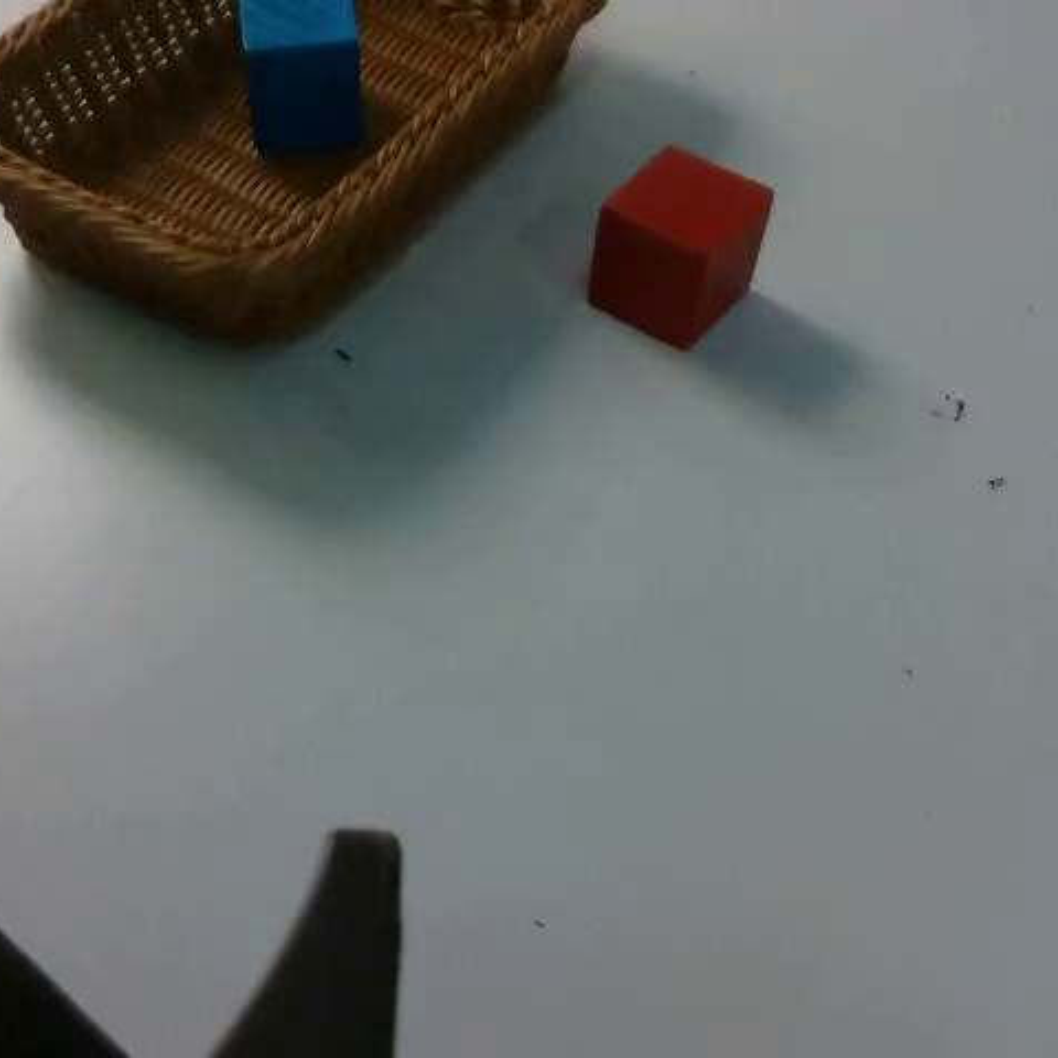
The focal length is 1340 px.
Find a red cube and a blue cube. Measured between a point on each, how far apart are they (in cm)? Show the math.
Red cube: pixel (679, 243), depth ~ 51.3 cm
Blue cube: pixel (300, 67), depth ~ 58.2 cm
Offset across the image ~ 17.3 cm
Depth offset = 58.2 - 51.3 = 6.9 cm
Total distance = sqrt(offset across the image**2 + depth offset**2) = sqrt(17.3**2 + 6.9**2) = 18.6 cm
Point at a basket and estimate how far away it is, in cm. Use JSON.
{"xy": [199, 256], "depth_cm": 48.5}
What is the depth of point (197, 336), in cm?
56.3
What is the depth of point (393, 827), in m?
0.423
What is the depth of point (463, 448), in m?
0.520
